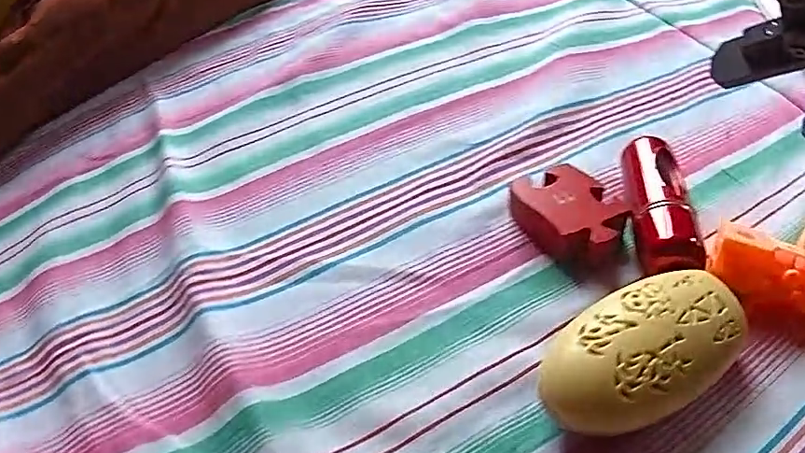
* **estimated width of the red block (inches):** 2.0
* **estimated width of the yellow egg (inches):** 1.6
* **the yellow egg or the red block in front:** yellow egg
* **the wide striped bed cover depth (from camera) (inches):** 8.8
